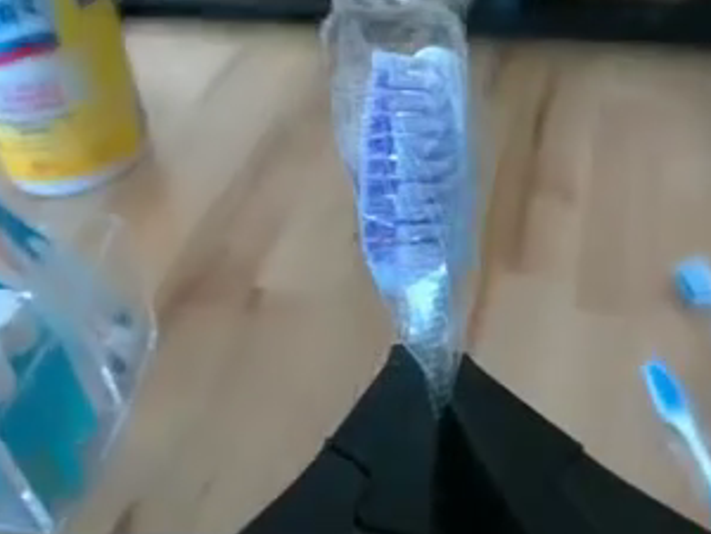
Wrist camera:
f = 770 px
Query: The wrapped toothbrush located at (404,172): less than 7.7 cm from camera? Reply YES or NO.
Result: NO
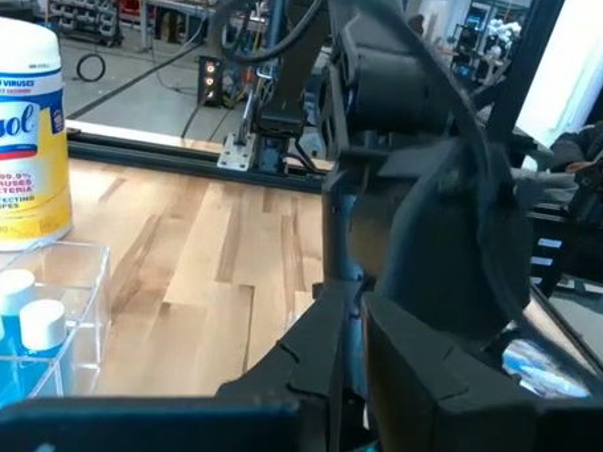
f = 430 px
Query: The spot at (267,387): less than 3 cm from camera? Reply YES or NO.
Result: NO
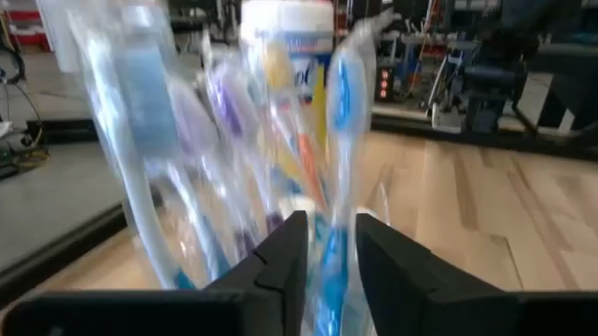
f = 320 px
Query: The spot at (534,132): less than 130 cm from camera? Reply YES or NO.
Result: YES
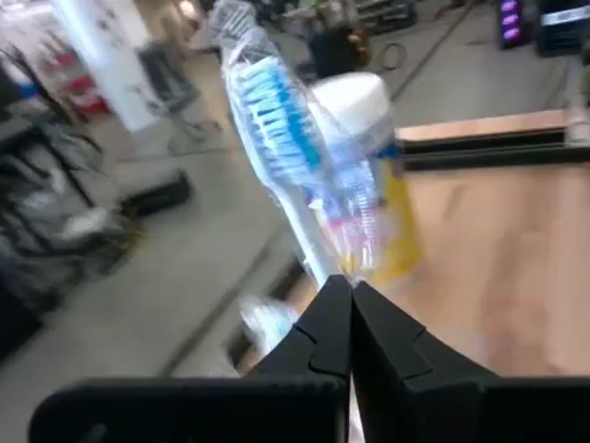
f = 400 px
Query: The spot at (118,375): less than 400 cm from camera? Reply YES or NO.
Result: YES
